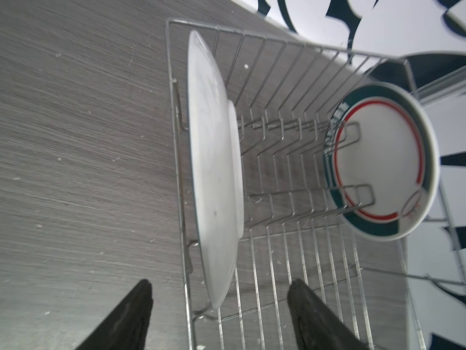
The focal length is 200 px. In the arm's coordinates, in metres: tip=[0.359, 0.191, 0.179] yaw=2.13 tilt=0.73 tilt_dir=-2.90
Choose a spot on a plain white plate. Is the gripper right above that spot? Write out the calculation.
Plain white plate: at (215, 181)
Where the gripper would land: (217, 286)
Gap right in the picture ≈ -0.005 m
Gap up in the picture ≈ 0.046 m
Picture right, in the arm's axes = (cos(yaw), sin(yaw)) = (cos(2.13), sin(2.13)) = (-0.531, 0.848)
Picture up, in the arm's axes = (-sin(yaw), cos(yaw)) = (-0.848, -0.531)
Move = gap right × picture right + gap up × picture up = -0.005 × (-0.531, 0.848) + 0.046 × (-0.848, -0.531) = (-0.036, -0.029) m
New position = tip + move = (0.359, 0.191) + (-0.036, -0.029) = (0.323, 0.162) m
Distance to move = √((-0.036)² + (-0.029)²) = 0.046 m
Lined up (within 0.02 m)? 0.046 ≥ 0.02, so no
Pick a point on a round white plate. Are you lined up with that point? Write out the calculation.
Round white plate: at (379, 160)
Where the gripper would land: (217, 286)
Gap right in the picture ≈ 0.224 m
Gap up in the picture ≈ 0.098 m
Picture right, in the arm's axes = (cos(yaw), sin(yaw)) = (cos(2.13), sin(2.13)) = (-0.531, 0.848)
Picture up, in the arm's axes = (-sin(yaw), cos(yaw)) = (-0.848, -0.531)
Move = gap right × picture right + gap up × picture up = 0.224 × (-0.531, 0.848) + 0.098 × (-0.848, -0.531) = (-0.202, 0.138) m
New position = tip + move = (0.359, 0.191) + (-0.202, 0.138) = (0.157, 0.329) m
Distance to move = √((-0.202)² + 0.138²) = 0.245 m
Lined up (within 0.02 m)? 0.245 ≥ 0.02, so no
